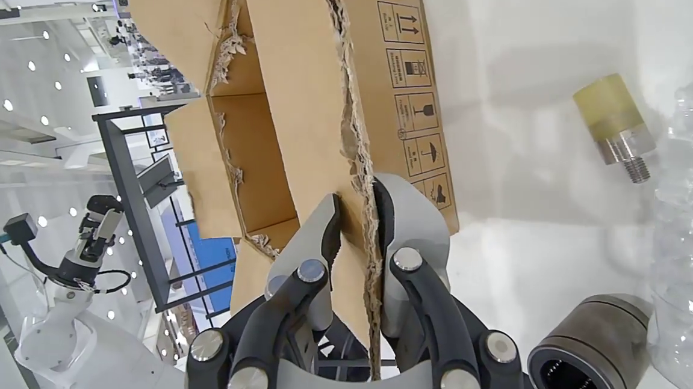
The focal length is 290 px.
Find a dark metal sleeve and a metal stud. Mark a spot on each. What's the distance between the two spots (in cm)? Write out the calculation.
Dark metal sleeve: pixel (586, 358), depth ≈ 14.5 cm
Metal stud: pixel (612, 124), depth ≈ 15.2 cm
Offset across the image ≈ 13.0 cm
Depth offset = 15.2 − 14.5 = 0.7 cm
Distance = √(offset across the image² + depth offset²) = √(13.0² + 0.7²) = 13.0 cm
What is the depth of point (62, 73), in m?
4.336
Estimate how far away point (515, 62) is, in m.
0.201
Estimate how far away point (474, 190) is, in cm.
26.4
